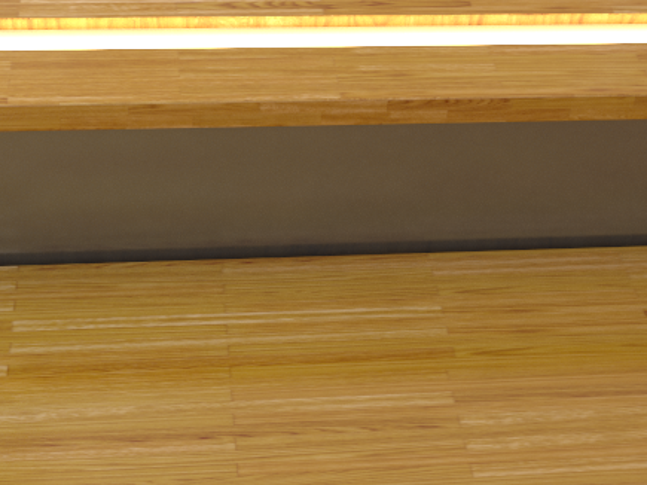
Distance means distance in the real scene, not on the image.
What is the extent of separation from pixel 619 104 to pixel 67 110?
33.2 inches

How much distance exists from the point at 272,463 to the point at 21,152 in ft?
1.97

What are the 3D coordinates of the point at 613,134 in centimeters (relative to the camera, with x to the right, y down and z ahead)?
(46, -17, 209)

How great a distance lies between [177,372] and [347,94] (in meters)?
0.48

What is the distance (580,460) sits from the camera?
6.19ft

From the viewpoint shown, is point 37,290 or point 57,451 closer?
point 57,451

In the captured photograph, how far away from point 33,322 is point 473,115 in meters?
0.74

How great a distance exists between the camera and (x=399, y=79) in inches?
79.6

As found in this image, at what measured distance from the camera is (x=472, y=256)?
7.21 ft

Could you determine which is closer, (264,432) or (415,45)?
(264,432)

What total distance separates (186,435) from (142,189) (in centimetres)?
41

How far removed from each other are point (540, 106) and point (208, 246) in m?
0.58

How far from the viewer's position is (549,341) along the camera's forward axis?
6.76ft

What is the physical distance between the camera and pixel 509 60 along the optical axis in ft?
6.83

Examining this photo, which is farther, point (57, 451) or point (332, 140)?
point (332, 140)

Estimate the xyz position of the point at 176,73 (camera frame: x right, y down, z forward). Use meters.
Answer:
(-0.22, -0.26, 2.00)

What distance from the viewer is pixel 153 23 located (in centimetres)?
212

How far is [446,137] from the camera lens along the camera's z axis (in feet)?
6.75

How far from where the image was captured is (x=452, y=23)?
7.18ft

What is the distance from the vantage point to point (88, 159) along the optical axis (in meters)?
2.01

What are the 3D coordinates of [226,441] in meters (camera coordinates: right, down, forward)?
(-0.14, 0.28, 1.87)
